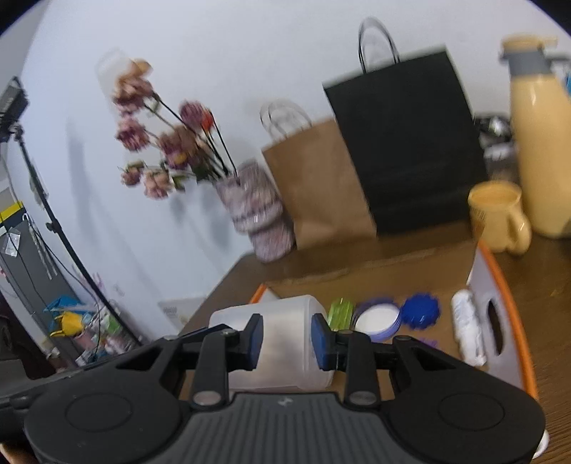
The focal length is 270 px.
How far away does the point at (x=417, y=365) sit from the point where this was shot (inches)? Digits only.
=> 2.7
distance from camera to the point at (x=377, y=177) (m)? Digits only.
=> 0.470
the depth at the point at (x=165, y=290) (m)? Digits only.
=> 1.196
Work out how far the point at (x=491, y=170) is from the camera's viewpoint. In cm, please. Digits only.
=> 36.4
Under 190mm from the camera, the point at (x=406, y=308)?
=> No.
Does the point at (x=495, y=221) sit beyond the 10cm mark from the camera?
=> Yes.
